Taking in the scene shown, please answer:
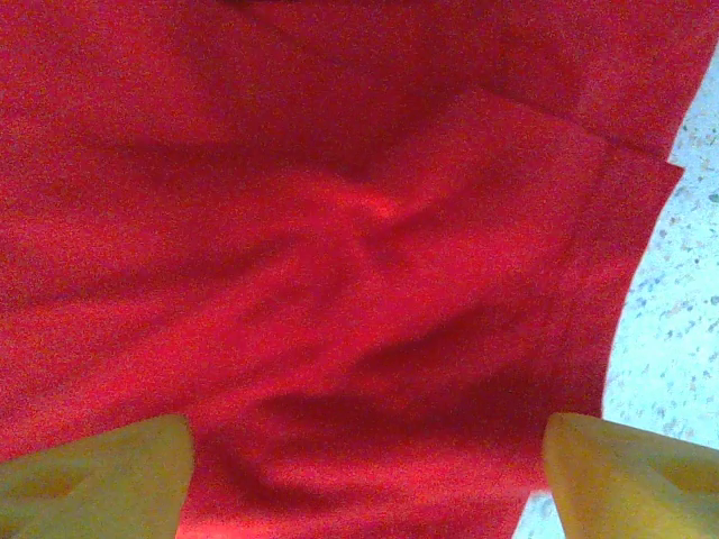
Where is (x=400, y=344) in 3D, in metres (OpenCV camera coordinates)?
(0.013, 0.023, 0.143)

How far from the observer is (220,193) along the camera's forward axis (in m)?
0.131

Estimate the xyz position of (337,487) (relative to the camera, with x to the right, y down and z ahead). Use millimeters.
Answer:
(-8, 69, 141)

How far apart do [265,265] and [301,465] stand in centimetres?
6.5

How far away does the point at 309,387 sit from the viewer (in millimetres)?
144

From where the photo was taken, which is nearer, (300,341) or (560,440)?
(560,440)

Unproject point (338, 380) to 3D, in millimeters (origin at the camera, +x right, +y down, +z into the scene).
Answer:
(-7, 35, 144)

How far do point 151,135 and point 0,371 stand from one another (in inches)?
3.42

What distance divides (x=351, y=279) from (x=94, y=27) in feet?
0.333

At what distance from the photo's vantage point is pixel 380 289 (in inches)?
5.44

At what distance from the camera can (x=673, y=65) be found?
0.135m

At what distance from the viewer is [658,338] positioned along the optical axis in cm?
15.2

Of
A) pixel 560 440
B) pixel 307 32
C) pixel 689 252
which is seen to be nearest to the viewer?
pixel 560 440

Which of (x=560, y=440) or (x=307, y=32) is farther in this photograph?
(x=307, y=32)

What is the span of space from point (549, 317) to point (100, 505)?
130 millimetres

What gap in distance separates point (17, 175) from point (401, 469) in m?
0.147

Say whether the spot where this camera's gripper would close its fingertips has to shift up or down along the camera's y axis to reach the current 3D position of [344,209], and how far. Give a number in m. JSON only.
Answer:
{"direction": "up", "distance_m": 0.054}

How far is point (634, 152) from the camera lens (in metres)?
0.138

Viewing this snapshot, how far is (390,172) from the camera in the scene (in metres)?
0.132

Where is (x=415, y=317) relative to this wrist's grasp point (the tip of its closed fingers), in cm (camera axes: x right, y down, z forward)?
(1.6, -2.1, 4.8)

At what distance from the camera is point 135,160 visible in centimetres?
13.0

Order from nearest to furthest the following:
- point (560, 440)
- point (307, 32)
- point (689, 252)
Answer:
point (560, 440), point (307, 32), point (689, 252)

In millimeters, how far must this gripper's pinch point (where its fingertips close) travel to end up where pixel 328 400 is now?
53

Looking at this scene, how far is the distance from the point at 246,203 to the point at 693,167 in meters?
0.144

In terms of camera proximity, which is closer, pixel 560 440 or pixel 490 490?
pixel 560 440

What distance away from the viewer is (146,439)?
7.8 centimetres

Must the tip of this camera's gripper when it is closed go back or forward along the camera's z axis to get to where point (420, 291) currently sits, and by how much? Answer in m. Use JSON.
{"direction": "forward", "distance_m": 0.046}
